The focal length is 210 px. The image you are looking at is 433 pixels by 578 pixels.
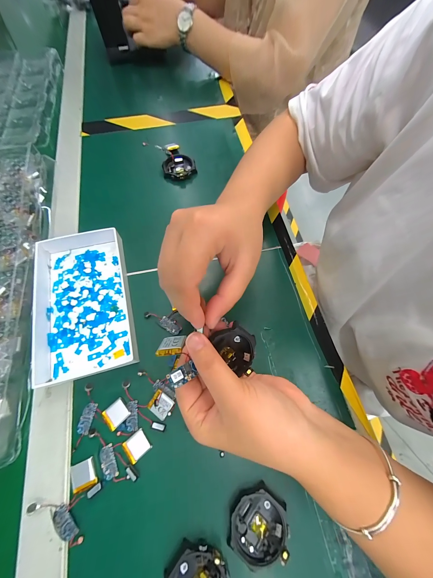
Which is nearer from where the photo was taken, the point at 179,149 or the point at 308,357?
the point at 308,357

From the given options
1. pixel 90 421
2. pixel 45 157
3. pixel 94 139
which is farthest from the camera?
pixel 94 139

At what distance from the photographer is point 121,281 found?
10.90 inches

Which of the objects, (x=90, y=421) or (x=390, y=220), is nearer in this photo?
(x=390, y=220)

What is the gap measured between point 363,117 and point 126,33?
1.809 feet

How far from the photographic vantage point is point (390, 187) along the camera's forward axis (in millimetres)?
183

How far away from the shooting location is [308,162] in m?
0.269

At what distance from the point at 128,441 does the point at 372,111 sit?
37.2 cm

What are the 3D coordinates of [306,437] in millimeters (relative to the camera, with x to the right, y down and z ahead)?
(58, 95, 136)

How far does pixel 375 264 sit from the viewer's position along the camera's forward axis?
8.07 inches

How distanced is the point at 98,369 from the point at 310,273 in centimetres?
35.2

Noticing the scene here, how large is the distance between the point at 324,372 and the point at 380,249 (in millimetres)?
142

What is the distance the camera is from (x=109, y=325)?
25.5 centimetres

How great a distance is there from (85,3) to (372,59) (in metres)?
0.793

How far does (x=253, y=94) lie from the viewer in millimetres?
428

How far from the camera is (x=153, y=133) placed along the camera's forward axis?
0.393 meters

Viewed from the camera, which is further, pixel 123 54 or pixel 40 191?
pixel 123 54

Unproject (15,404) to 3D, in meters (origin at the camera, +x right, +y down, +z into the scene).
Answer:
(-0.215, 0.123, 0.226)

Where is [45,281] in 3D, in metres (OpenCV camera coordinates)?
(-0.218, -0.009, 0.269)

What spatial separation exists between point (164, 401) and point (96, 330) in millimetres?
115

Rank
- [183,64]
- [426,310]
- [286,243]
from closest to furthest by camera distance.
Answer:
[426,310] → [286,243] → [183,64]

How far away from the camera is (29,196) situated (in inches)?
12.35

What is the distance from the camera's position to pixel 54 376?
0.760 feet
